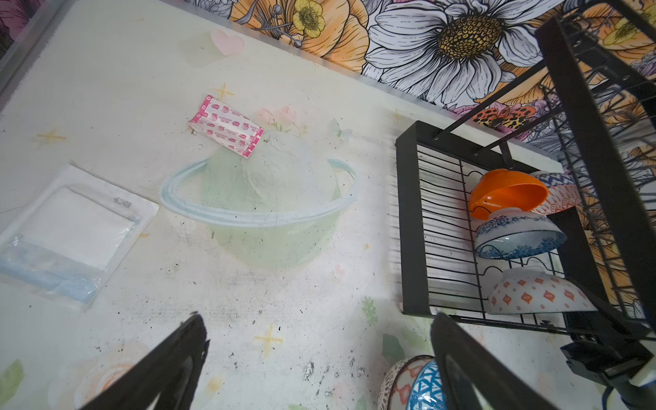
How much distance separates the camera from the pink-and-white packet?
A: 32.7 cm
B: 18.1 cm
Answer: A
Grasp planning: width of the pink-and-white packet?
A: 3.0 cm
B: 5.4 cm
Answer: B
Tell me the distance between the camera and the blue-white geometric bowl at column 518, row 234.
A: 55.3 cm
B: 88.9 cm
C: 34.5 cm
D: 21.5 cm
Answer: C
